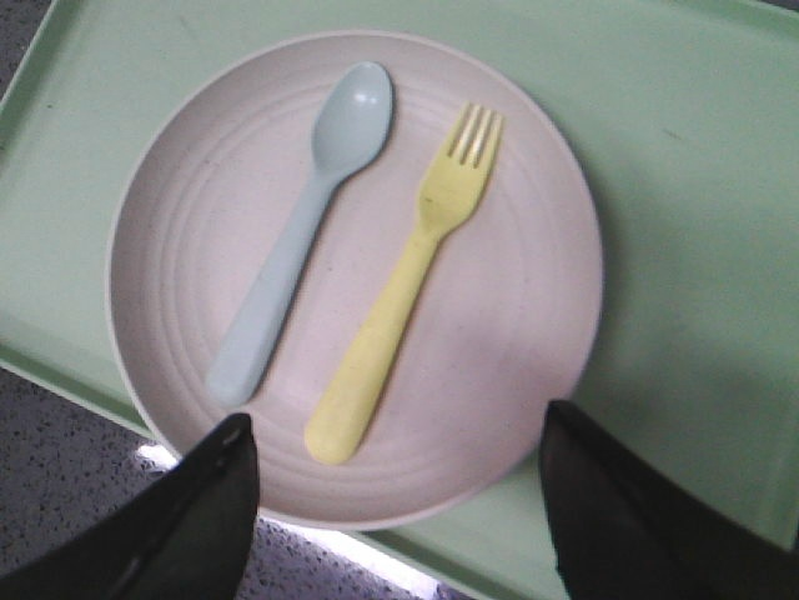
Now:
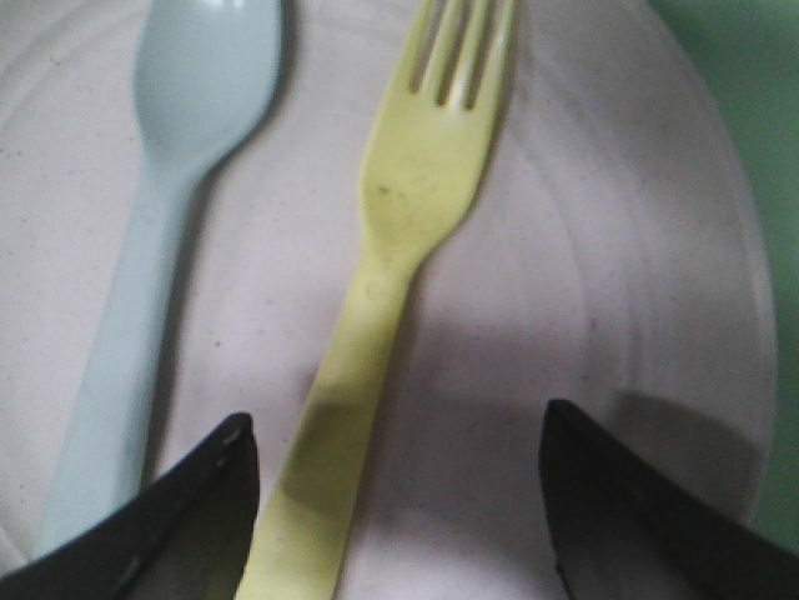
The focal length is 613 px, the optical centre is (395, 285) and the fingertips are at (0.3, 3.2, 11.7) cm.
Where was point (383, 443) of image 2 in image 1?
[410, 330]
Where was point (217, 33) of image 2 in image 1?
[359, 114]
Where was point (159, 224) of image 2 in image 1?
[315, 201]
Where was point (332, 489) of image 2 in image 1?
[380, 347]
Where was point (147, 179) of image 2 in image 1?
[312, 179]
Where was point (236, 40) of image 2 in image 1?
[367, 120]
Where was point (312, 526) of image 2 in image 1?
[365, 371]
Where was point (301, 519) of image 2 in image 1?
[359, 365]
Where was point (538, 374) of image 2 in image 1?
[497, 304]
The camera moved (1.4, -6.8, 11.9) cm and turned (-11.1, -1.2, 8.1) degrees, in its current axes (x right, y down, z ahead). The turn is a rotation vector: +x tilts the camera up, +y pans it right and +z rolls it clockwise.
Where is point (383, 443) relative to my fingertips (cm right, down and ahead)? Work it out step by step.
Same point in image 1: (410, 330)
Lens distortion: small
With the camera's turn undone = (410, 330) rotated by (11.1, 1.2, -8.1) degrees = (421, 208)
Shift in y = 208 - 443 = -235 px
Pixels from centre = 208 - 285 = -77 px
Depth = (focal length * move down - pixels from centre * move ahead) / shift = (613 * (-6.8) - (-77) * 11.9) / (-235) = (-4168.4 - (-916.3)) / (-235) = -3252.1 / (-235) = 13.8 cm
Right of the camera = (x - centre x) * depth / focal length = (383 - 395) * 13.8 / 613 = -0.3 cm
Down from the camera = (y - centre y) * depth / focal length = (443 - 285) * 13.8 / 613 = 3.6 cm
Offset = (right, down, depth) - fingertips = (-0.3, 3.6, 13.8) - (0.3, 3.2, 11.7) = (-0.6, 0.4, 2.1) cm
Would closing now pinch that exact spot? no
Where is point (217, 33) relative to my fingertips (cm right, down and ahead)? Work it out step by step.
Same point in image 1: (359, 114)
Lens distortion: small
With the camera's turn undone = (359, 114) rotated by (11.1, 1.2, -8.1) degrees = (335, -16)
Shift in x = 335 - 217 = 118 px
Pixels from centre = 335 - 395 = -60 px
Depth = (focal length * move right - pixels from centre * move ahead) / shift = (613 * 1.4 - (-60) * 11.9) / 118 = (858.2 - (-714)) / 118 = 1572.2 / 118 = 13.3 cm
Right of the camera = (x - centre x) * depth / focal length = (217 - 395) * 13.3 / 613 = -3.9 cm
Down from the camera = (y - centre y) * depth / focal length = (33 - 285) * 13.3 / 613 = -5.5 cm
Offset = (right, down, depth) - fingertips = (-3.9, -5.5, 13.3) - (0.3, 3.2, 11.7) = (-4.2, -8.7, 1.6) cm
Would closing now pinch that exact spot? no
